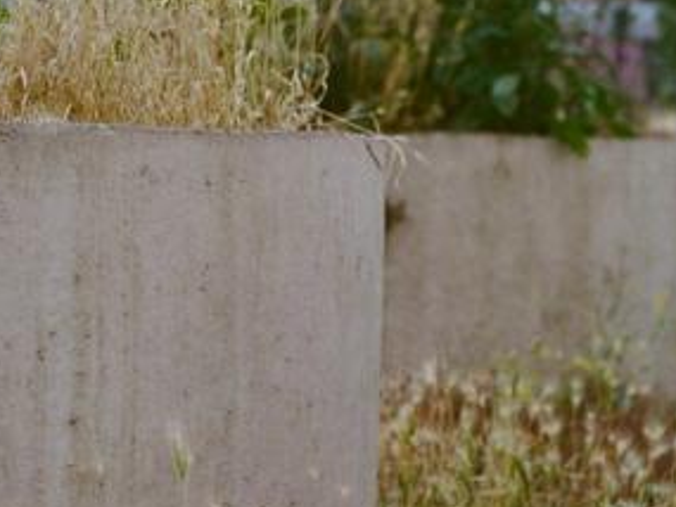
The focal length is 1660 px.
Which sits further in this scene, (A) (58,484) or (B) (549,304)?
(B) (549,304)

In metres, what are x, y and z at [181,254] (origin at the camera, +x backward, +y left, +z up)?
(-2.73, 0.26, 0.00)

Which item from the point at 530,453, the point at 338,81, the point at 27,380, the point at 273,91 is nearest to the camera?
the point at 27,380

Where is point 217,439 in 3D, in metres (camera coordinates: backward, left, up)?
(-2.80, 0.20, -0.31)

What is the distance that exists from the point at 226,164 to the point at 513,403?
4.27 ft

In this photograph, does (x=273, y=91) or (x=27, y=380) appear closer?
(x=27, y=380)

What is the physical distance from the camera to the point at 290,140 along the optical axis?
2909mm

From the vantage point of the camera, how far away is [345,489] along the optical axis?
120 inches

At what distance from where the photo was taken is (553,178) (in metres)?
5.41

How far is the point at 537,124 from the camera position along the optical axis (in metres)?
5.46

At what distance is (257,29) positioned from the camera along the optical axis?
3624 millimetres

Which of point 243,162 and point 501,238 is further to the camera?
point 501,238

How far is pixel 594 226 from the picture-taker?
552 cm

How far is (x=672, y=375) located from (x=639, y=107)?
76.2 inches

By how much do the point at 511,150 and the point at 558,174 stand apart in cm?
22

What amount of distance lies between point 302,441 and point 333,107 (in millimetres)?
2271

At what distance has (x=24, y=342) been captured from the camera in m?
2.55

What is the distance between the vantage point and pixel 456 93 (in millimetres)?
5459

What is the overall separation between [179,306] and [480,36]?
9.36ft

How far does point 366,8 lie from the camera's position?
5.36m

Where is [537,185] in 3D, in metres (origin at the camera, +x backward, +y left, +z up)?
(-5.38, -0.65, 0.22)

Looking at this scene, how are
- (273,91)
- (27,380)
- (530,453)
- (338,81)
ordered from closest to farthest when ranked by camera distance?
1. (27,380)
2. (273,91)
3. (530,453)
4. (338,81)

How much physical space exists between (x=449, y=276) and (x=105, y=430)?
268 cm
